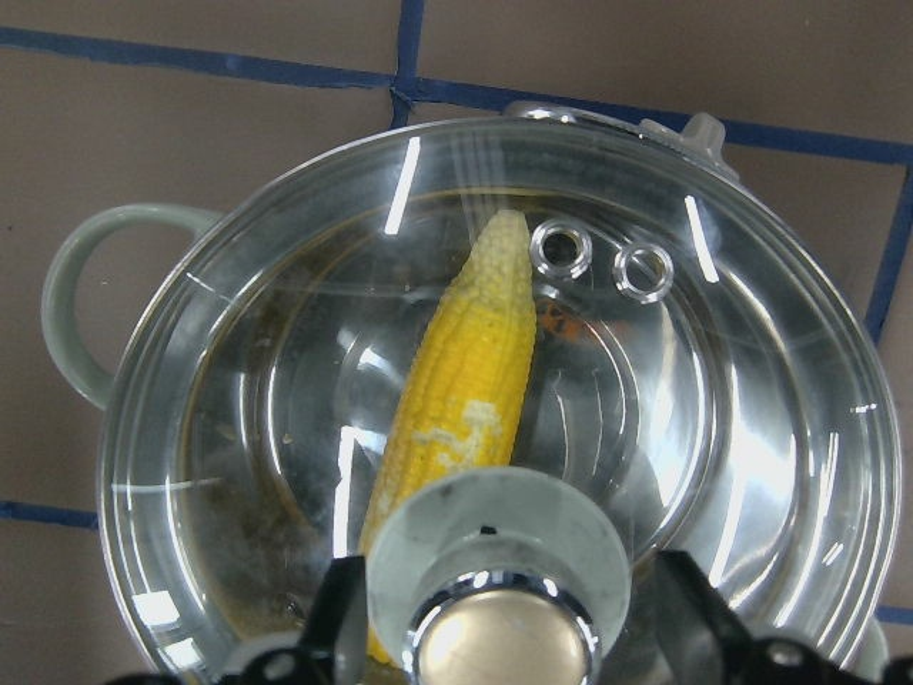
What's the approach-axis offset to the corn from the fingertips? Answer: 3.4 inches in the pointing direction.
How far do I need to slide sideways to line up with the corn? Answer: My estimate is 0.5 inches to the left.
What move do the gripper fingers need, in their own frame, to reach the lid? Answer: Looks like 3.3 inches to the right, 1.1 inches up and 3.8 inches forward.
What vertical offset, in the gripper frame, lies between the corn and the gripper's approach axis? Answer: 1.1 inches up in the wrist view.
